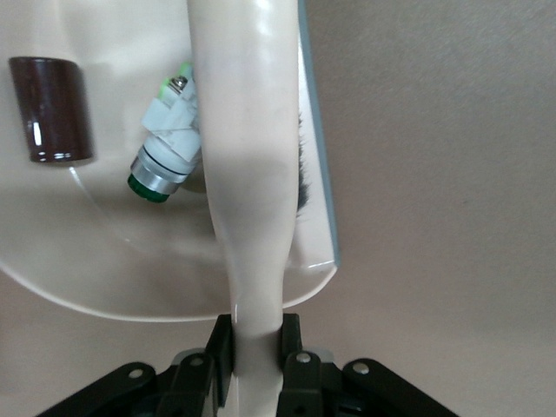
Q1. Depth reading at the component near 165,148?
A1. 6.4 inches

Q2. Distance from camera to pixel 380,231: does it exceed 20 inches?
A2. Nope

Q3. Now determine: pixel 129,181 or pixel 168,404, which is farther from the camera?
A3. Pixel 129,181

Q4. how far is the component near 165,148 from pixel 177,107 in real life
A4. 0.8 inches

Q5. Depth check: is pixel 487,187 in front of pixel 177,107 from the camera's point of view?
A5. Nope

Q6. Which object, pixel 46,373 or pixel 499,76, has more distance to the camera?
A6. Pixel 46,373

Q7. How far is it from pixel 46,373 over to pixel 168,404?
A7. 9.9 inches

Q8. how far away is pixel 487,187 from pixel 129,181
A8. 7.6 inches

